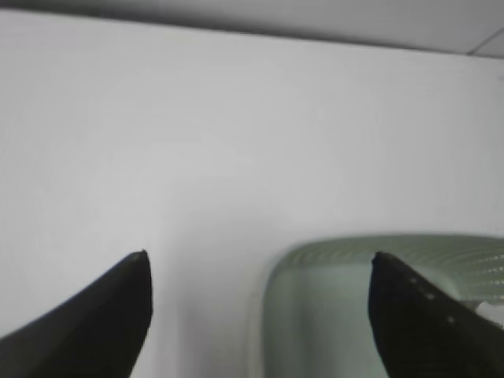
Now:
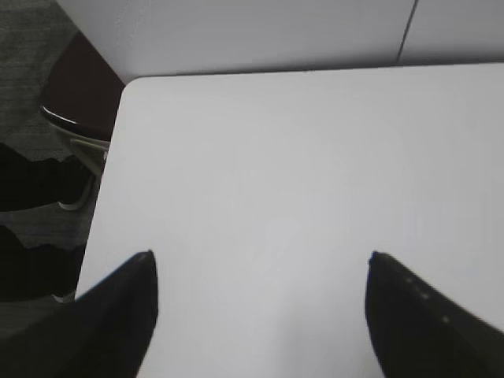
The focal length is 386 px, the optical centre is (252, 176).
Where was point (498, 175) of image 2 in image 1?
[208, 255]
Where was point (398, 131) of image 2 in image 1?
[71, 184]
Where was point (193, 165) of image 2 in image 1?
out of view
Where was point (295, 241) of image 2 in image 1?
out of view
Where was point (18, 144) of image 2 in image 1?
out of view
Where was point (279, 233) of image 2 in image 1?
out of view
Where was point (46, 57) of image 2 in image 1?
out of view
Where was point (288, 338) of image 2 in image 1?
out of view
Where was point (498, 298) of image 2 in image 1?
out of view
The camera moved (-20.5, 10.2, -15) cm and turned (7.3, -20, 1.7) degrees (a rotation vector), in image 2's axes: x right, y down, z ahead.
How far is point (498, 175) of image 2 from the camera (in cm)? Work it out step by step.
Match in image 1: (208, 255)
Lens distortion: small
Without the rotation = (208, 255) rotated by (-7.3, 20, -1.7) degrees = (349, 310)
Parallax in x = 349 − 498 = -149 px
Pixels from centre = 349 − 252 = 97 px
Depth = (focal length × move right − pixels from centre × move ahead) ÷ parallax = (386 × (-20.5) − 97 × (-15)) ÷ (-149) = (-7913 − (-1455)) ÷ (-149) = -6458 ÷ (-149) = 43.3 cm
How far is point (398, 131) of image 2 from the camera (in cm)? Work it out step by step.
Match in image 1: (71, 184)
Lens distortion: small
Without the rotation = (71, 184) rotated by (-7.3, 20, -1.7) degrees = (217, 234)
Parallax in x = 217 − 398 = -181 px
Pixels from centre = 217 − 252 = -35 px
Depth = (focal length × move right − pixels from centre × move ahead) ÷ parallax = (386 × (-20.5) − (-35) × (-15)) ÷ (-181) = (-7913 − 525) ÷ (-181) = -8438 ÷ (-181) = 46.6 cm
